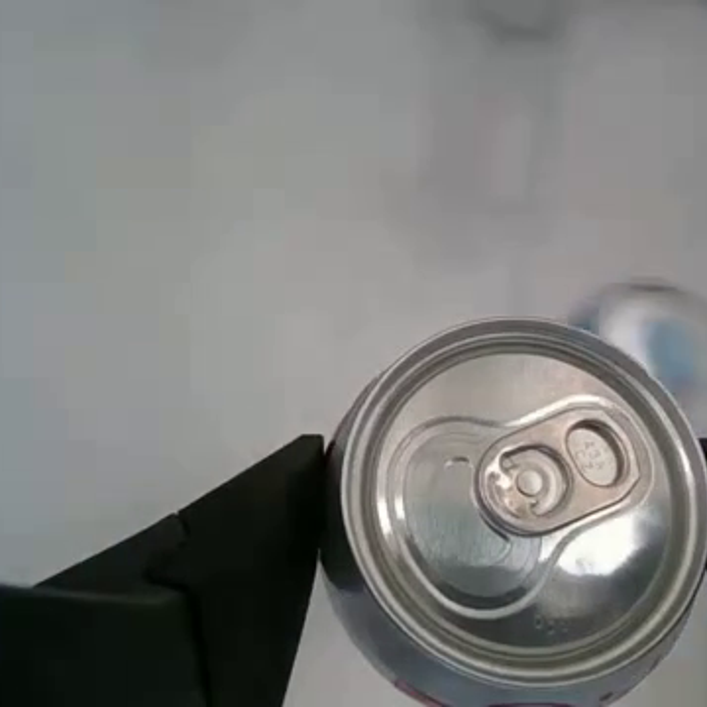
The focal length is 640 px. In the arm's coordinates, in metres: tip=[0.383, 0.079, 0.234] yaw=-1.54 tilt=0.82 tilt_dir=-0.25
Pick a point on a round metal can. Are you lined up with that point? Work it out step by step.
Round metal can: at (513, 552)
Spot straight below the gripper: (509, 464)
Offset right in the picture ≈ -0.005 m
Offset up in the picture ≈ -0.017 m
Picture right, in the arm's axes = (cos(yaw), sin(yaw)) = (cos(-1.54), sin(-1.54)) = (0.031, -1.000)
Picture up, in the arm's axes = (-sin(yaw), cos(yaw)) = (1.000, 0.031)
Move = offset right × picture right + offset up × picture up = -0.005 × (0.031, -1.000) + (-0.017) × (1.000, 0.031) = (-0.017, 0.004) m
Goal = tip + move = (0.383, 0.079) + (-0.017, 0.004) = (0.366, 0.083) m
Distance to move = √((-0.017)² + 0.004²) = 0.017 m
Lined up (within 0.02 m)? 0.017 < 0.02, so yes
